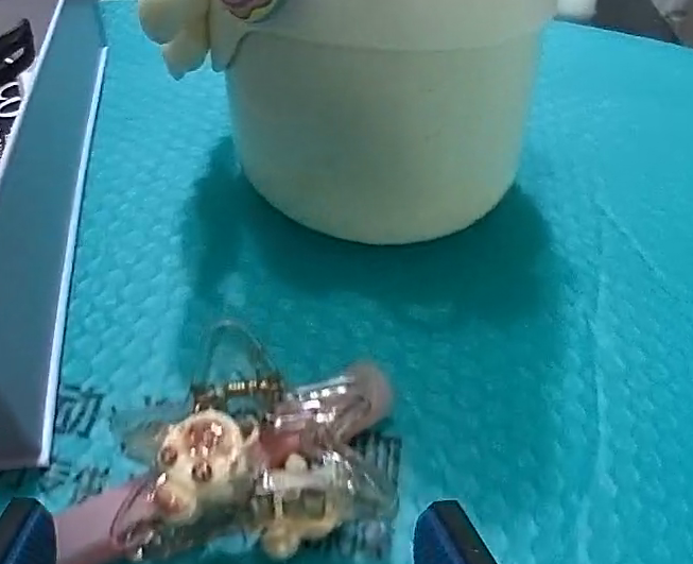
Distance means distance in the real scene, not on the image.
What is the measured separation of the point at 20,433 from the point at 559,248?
17.0 cm

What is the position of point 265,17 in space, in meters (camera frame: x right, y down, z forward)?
(-0.017, -0.061, 0.141)

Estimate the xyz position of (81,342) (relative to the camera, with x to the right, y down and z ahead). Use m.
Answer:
(-0.075, 0.017, 0.174)

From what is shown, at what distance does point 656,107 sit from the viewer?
26.6 centimetres

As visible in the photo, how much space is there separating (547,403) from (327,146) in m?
0.09

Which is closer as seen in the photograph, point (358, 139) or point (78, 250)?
point (358, 139)

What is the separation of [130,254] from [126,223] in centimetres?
1.5

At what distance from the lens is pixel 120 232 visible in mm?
205

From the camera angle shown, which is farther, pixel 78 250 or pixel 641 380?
pixel 78 250

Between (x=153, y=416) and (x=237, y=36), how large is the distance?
9.9cm

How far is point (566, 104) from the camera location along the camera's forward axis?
26.4 centimetres

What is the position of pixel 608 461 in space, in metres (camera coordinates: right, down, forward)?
(0.070, 0.045, 0.158)

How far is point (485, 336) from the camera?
0.602 ft

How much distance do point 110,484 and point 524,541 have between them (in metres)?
0.10

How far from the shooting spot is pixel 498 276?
7.81 inches

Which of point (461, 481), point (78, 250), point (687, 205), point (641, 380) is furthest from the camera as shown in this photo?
point (687, 205)

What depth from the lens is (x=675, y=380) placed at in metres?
0.17

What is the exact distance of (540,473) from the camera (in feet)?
0.51

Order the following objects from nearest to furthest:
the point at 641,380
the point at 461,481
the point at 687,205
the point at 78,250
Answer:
the point at 461,481 → the point at 641,380 → the point at 78,250 → the point at 687,205

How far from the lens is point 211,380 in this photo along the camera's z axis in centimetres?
16.9

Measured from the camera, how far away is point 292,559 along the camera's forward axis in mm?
137

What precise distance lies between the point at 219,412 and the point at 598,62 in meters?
0.26

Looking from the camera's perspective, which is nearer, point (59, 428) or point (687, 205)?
point (59, 428)
